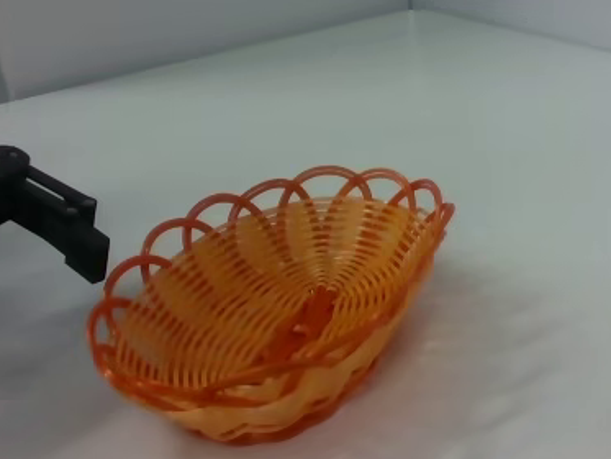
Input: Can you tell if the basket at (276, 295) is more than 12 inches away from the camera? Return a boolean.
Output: true
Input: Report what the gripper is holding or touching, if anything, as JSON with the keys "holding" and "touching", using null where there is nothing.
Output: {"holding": null, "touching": null}
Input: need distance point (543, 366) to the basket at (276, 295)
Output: 4.3 inches
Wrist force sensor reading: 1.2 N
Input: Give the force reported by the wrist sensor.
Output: 1.2 N
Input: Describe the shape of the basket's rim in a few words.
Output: Oval with looped, scalloped edges
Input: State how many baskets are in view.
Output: One basket
